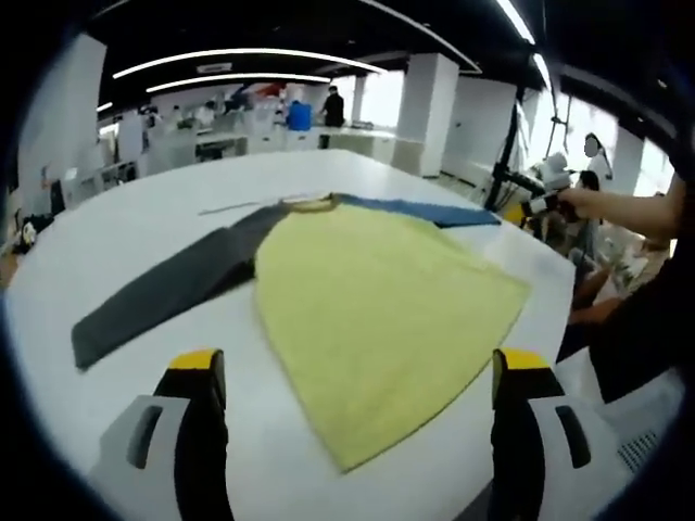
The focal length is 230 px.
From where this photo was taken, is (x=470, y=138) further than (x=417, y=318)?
Yes

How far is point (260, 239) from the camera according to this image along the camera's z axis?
32.7 cm

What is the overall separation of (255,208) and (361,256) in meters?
0.254

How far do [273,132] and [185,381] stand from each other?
246.1 cm

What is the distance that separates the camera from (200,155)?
3122mm

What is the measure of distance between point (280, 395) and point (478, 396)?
176 mm

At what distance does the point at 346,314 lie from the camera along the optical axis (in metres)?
0.238

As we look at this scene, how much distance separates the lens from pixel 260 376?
0.165 meters

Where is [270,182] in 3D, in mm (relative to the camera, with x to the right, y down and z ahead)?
(-232, -199, 572)

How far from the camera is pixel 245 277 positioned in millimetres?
265

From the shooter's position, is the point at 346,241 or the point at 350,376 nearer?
the point at 350,376

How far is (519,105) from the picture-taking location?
0.526m

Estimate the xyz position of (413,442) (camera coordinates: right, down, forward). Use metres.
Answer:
(0.043, 0.143, 0.131)

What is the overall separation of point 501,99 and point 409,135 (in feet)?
7.066

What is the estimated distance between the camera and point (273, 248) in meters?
0.313

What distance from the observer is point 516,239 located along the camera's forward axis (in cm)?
48.2

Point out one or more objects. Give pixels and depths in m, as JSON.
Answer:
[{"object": "shirt", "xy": [380, 315], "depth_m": 0.243}]
